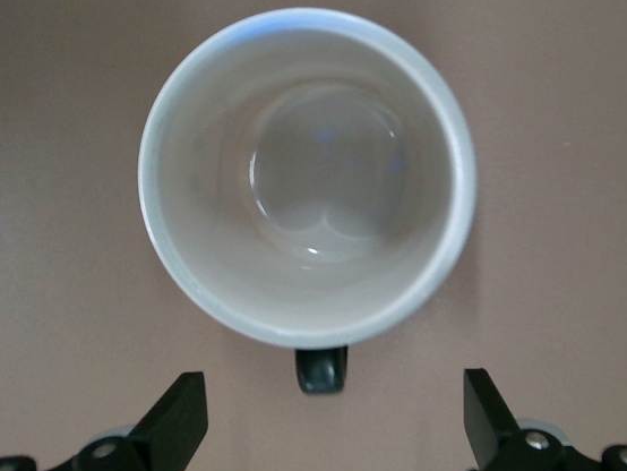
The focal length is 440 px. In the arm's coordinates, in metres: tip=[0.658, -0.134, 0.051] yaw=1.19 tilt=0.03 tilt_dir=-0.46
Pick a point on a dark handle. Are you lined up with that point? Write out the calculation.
Dark handle: at (320, 367)
Going straight down, the gripper lands at: (335, 376)
Offset right in the picture ≈ -0.005 m
Offset up in the picture ≈ 0.008 m
Picture right, in the arm's axes = (cos(yaw), sin(yaw)) = (cos(1.19), sin(1.19)) = (0.372, 0.928)
Picture up, in the arm's axes = (-sin(yaw), cos(yaw)) = (-0.928, 0.372)
Move = offset right × picture right + offset up × picture up = -0.005 × (0.372, 0.928) + 0.008 × (-0.928, 0.372) = (-0.009, -0.002) m
New position = tip + move = (0.658, -0.134) + (-0.009, -0.002) = (0.649, -0.136) m
Distance to move = √((-0.009)² + (-0.002)²) = 0.009 m
Lined up (within 0.02 m)? 0.009 < 0.02, so yes
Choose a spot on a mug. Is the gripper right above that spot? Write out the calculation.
Mug: at (308, 161)
Going straight down, the gripper lands at: (335, 376)
Offset right in the picture ≈ -0.014 m
Offset up in the picture ≈ 0.078 m
Picture right, in the arm's axes = (cos(yaw), sin(yaw)) = (cos(1.19), sin(1.19)) = (0.372, 0.928)
Picture up, in the arm's axes = (-sin(yaw), cos(yaw)) = (-0.928, 0.372)
Move = offset right × picture right + offset up × picture up = -0.014 × (0.372, 0.928) + 0.078 × (-0.928, 0.372) = (-0.078, 0.016) m
New position = tip + move = (0.658, -0.134) + (-0.078, 0.016) = (0.580, -0.118) m
Distance to move = √((-0.078)² + 0.016²) = 0.080 m
Lined up (within 0.02 m)? 0.080 ≥ 0.02, so no
